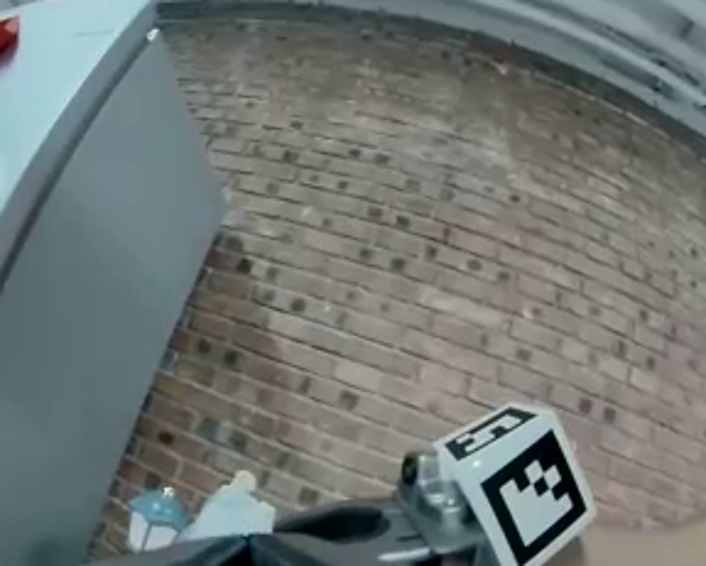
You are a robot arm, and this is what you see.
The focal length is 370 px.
In three-dimensional space, how far apart are the spot at (356, 444) and the spot at (79, 148) (inches)? Reply in plain English.

Looks like 29.5 inches.

The spot at (341, 55) from the spot at (224, 50), distance (inches)? Reply in plain English.

I get 16.5 inches.

What is the depth value of the spot at (79, 148) (inches)? Reply in plain English.

Close to 14.8 inches.

